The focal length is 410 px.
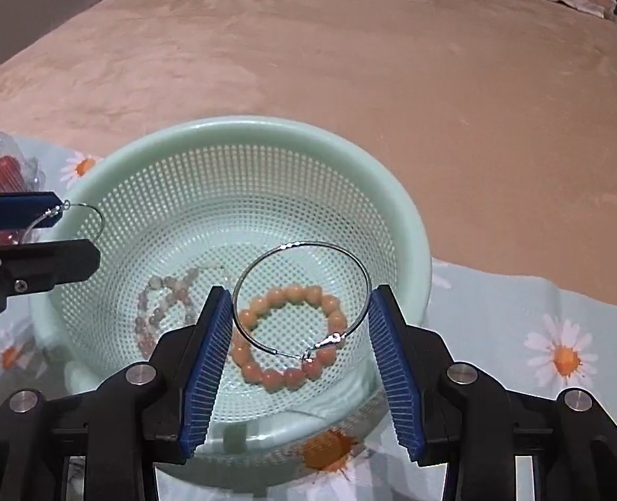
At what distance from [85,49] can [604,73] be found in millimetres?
928

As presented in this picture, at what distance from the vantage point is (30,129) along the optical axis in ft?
1.358

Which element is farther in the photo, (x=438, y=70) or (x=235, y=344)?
(x=438, y=70)

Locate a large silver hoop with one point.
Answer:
(94, 217)

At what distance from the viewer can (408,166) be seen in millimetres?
346

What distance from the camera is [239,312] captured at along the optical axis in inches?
9.95

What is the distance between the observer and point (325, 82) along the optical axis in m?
0.446

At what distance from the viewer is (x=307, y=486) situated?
19.0 cm

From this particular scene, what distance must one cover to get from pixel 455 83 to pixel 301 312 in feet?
1.202

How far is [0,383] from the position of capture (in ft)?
0.689

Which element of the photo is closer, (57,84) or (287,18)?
(57,84)

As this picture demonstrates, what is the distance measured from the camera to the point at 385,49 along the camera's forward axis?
51.8 centimetres

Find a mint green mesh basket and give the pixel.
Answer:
(402, 207)

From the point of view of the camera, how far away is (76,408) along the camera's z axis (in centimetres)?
7.0

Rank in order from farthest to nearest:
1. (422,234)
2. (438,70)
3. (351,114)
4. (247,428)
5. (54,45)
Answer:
(54,45), (438,70), (351,114), (422,234), (247,428)

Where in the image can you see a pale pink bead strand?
(157, 309)

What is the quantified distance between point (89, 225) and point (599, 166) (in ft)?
1.543

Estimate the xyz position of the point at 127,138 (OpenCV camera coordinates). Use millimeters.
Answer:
(-186, -111, 378)

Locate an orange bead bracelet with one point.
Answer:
(256, 369)

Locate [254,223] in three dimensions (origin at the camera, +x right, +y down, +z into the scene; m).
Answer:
(-0.039, -0.020, 0.299)
